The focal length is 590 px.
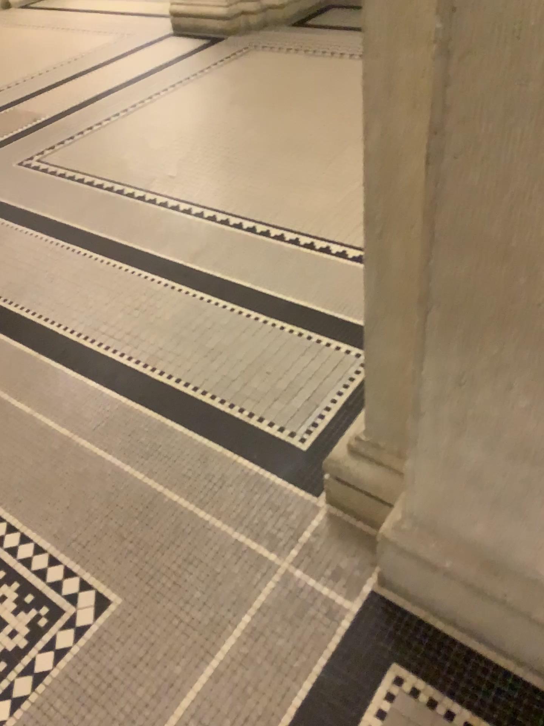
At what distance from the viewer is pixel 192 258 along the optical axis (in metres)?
2.65

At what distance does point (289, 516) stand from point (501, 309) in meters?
0.99

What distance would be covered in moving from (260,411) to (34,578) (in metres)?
0.79

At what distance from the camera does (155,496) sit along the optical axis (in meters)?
1.71

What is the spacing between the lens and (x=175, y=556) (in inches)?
61.4

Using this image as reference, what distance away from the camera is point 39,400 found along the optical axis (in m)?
2.07

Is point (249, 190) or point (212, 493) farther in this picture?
point (249, 190)

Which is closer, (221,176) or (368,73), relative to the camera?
(368,73)

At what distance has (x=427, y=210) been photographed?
2.54 feet

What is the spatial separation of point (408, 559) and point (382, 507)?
195 millimetres

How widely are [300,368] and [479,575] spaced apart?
0.97 metres

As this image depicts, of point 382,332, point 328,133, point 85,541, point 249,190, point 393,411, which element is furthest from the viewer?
point 328,133

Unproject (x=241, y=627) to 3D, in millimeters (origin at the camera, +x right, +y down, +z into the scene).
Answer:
(-70, 640, 1403)

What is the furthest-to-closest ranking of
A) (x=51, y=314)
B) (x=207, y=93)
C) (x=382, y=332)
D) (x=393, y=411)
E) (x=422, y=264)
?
1. (x=207, y=93)
2. (x=51, y=314)
3. (x=393, y=411)
4. (x=382, y=332)
5. (x=422, y=264)

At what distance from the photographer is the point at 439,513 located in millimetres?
1180

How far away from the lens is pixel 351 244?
258 cm

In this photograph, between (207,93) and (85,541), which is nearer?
(85,541)

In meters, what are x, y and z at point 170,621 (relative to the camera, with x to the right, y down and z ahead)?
(-0.24, 0.64, 1.43)

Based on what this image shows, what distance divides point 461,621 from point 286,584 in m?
0.42

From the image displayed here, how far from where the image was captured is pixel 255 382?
2.01 m

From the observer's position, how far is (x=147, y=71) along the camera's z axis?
491 cm

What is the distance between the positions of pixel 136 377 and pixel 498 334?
1501 millimetres

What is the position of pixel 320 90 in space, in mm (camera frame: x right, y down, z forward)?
(339, -1813, 4078)
